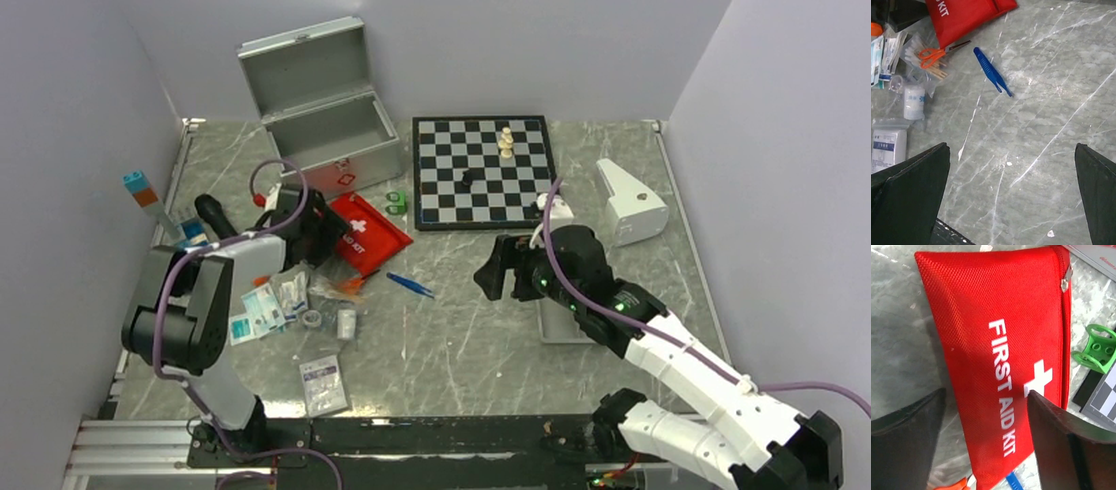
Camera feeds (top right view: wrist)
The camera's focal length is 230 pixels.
The overall length of the gauze roll at [913, 102] works out to 6.1 centimeters.
In camera coordinates, the gauze roll at [913, 102] has a depth of 37.6 centimeters.
